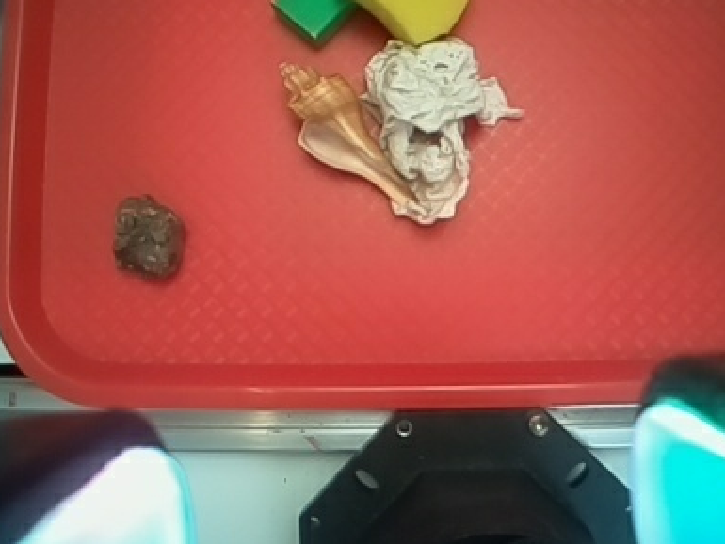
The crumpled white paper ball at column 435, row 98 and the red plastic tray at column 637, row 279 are 0.126 m apart.
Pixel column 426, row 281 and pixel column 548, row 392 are 0.074 m apart.
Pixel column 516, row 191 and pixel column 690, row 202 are 0.083 m apart.
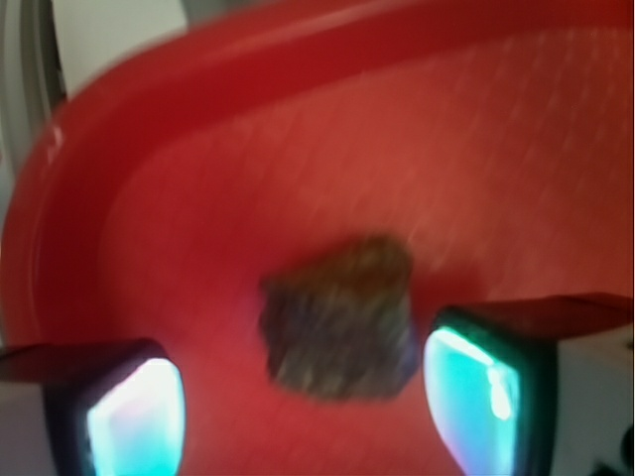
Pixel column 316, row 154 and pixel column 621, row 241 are 0.093 m apart.
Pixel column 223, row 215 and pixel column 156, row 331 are 0.038 m apart.
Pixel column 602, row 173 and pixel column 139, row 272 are 0.137 m apart.
